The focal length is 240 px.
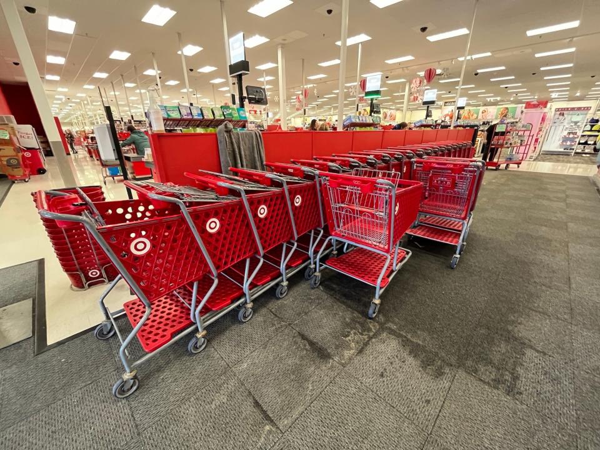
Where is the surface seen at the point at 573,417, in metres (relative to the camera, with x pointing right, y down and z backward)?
(1.44, 1.02, -1.27)

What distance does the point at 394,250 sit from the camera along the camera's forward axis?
2223 millimetres

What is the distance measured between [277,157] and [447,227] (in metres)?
2.31

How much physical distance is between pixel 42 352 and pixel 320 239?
2.58 meters

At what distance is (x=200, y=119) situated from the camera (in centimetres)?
399

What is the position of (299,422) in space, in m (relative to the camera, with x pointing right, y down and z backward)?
(0.00, 1.05, -1.28)

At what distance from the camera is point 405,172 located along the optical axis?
3.87 metres

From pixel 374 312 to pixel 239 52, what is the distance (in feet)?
14.8

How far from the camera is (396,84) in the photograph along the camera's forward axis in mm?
16719

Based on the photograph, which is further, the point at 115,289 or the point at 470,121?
the point at 470,121

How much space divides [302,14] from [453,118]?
5941 mm

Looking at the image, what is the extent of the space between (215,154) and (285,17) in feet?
22.1

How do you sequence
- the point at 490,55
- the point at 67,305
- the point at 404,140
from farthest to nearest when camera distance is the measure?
the point at 490,55, the point at 404,140, the point at 67,305

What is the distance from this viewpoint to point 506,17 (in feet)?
22.6

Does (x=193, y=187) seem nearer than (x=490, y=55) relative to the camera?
Yes

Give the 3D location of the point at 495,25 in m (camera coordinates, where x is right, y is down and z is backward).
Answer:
(6.02, -6.12, -7.41)

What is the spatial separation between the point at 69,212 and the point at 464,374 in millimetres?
2977

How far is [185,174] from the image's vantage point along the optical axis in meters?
2.19

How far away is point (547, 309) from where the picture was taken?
206 centimetres

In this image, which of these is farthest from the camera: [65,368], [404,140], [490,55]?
[490,55]

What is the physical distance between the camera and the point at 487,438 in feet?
3.94

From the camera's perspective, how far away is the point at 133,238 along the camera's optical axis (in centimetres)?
133

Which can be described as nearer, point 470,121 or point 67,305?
point 67,305
